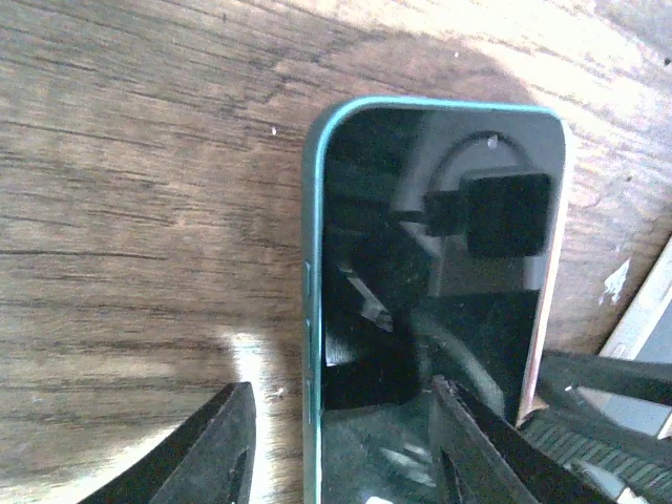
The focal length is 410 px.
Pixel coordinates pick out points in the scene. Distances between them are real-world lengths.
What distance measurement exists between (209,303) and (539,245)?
8.1 centimetres

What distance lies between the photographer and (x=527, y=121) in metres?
0.09

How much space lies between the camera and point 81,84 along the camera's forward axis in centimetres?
7.1

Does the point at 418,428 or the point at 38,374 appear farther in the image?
the point at 418,428

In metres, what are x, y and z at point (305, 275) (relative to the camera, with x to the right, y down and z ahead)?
(-0.007, 0.004, 0.087)

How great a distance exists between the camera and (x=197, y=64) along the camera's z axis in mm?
78

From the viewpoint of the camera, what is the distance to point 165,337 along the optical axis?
0.291 feet

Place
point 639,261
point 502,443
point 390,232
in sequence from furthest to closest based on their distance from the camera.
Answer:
point 639,261 → point 390,232 → point 502,443

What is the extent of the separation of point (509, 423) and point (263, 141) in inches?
4.22

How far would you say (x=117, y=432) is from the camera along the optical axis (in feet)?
0.29

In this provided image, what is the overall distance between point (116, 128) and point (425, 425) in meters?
0.10

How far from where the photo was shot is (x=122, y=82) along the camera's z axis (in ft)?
0.24

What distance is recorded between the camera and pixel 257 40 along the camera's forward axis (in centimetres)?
8.2

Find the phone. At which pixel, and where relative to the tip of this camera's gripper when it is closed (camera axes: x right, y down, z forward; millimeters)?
(437, 261), offset (22, -33, 0)

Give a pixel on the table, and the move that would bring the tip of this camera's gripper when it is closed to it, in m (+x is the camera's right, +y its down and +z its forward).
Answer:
(125, 210), offset (-0.042, -0.043, -0.016)

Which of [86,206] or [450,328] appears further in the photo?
[450,328]

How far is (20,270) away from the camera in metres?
0.07

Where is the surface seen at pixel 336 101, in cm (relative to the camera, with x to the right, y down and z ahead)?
(-0.1, -3.5, 9.3)

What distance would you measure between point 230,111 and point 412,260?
50 mm
